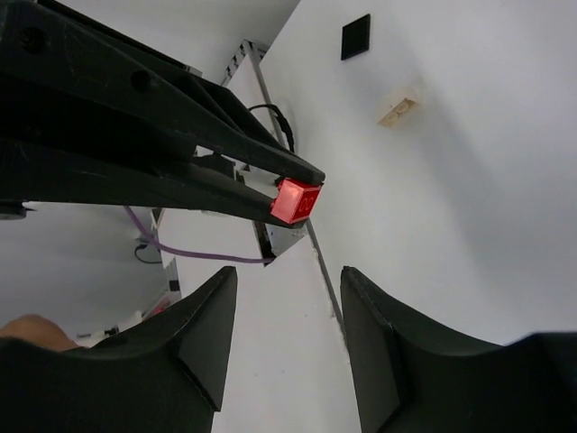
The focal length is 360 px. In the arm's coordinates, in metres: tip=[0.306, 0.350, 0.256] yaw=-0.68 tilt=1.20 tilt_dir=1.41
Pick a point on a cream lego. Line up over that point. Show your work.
Cream lego: pixel (399, 108)
Going straight down, the gripper lands at: (522, 259)
Error right in the picture ≈ -0.111 m
Error up in the picture ≈ 0.170 m
Picture right, in the arm's axes = (cos(yaw), sin(yaw)) = (cos(-0.68), sin(-0.68)) = (0.778, -0.629)
Picture up, in the arm's axes = (-sin(yaw), cos(yaw)) = (0.629, 0.778)
Move = error right × picture right + error up × picture up = -0.111 × (0.778, -0.629) + 0.170 × (0.629, 0.778) = (0.021, 0.202) m
Target = tip + move = (0.306, 0.350) + (0.021, 0.202) = (0.327, 0.552) m
Distance to move = √(0.021² + 0.202²) = 0.203 m
Lined up to begin with (within 0.02 m)? 0.203 ≥ 0.02, so no
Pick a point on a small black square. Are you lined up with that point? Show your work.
Small black square: pixel (357, 37)
Going straight down, the gripper lands at: (522, 259)
Error right in the picture ≈ -0.183 m
Error up in the picture ≈ 0.298 m
Picture right, in the arm's axes = (cos(yaw), sin(yaw)) = (cos(-0.68), sin(-0.68)) = (0.778, -0.629)
Picture up, in the arm's axes = (-sin(yaw), cos(yaw)) = (0.629, 0.778)
Move = error right × picture right + error up × picture up = -0.183 × (0.778, -0.629) + 0.298 × (0.629, 0.778) = (0.045, 0.347) m
Target = tip + move = (0.306, 0.350) + (0.045, 0.347) = (0.351, 0.697) m
Distance to move = √(0.045² + 0.347²) = 0.350 m
Lined up (within 0.02 m)? 0.350 ≥ 0.02, so no
